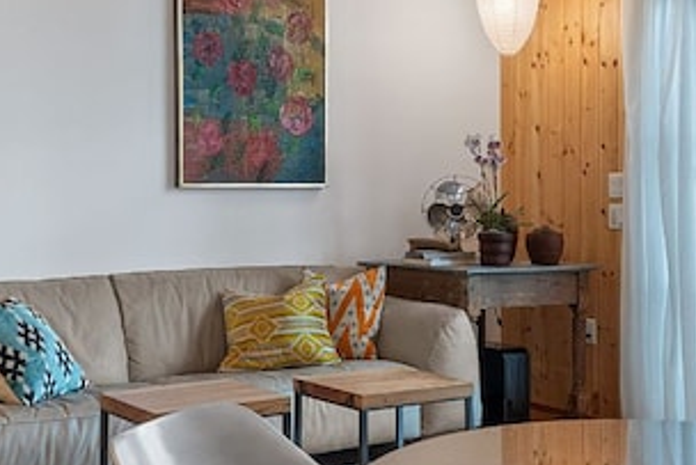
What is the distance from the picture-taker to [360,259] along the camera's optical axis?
5.48 m

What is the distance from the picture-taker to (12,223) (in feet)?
15.0

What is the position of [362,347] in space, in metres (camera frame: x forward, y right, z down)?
(4.72, 0.06, 0.46)

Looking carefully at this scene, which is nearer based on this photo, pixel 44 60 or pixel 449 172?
pixel 44 60

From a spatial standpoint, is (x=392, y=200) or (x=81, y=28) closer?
(x=81, y=28)

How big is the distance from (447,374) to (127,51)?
1.86 metres

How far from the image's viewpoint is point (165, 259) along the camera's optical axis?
4967mm

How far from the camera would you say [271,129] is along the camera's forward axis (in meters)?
5.15

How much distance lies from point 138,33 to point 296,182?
3.14ft

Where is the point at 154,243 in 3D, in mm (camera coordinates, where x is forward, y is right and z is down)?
(4932, -811, 47)

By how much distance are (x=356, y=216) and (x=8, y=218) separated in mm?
1626

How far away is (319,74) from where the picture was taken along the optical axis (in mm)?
5279

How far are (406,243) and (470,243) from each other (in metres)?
0.31

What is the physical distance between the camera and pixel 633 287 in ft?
15.5

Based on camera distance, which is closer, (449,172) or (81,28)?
(81,28)

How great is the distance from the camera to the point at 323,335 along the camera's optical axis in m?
4.62

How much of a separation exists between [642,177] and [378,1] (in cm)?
160

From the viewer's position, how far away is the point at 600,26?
5218mm

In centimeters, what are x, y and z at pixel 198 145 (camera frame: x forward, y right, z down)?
(497, -64, -37)

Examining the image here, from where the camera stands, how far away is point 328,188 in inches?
212

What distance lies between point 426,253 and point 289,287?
656mm
